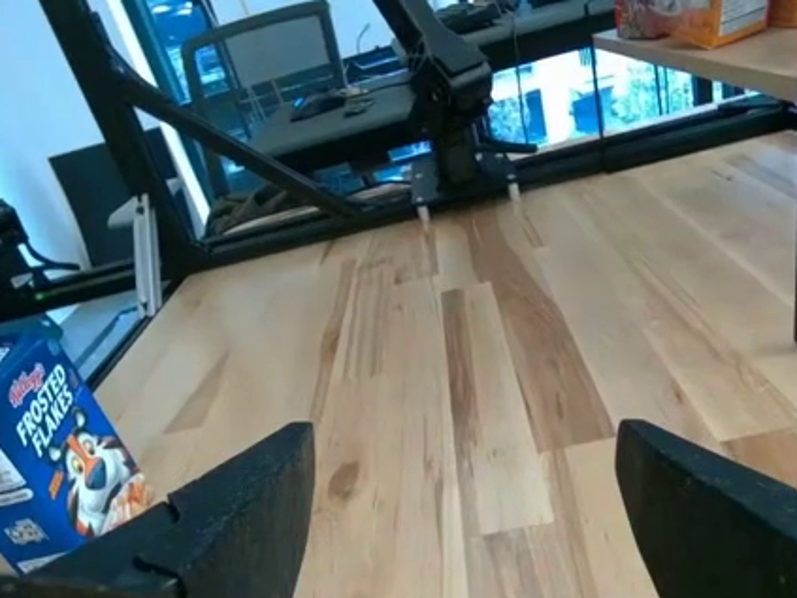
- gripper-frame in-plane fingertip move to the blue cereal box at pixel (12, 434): left 20 cm; down 9 cm
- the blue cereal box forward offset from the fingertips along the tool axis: 15 cm
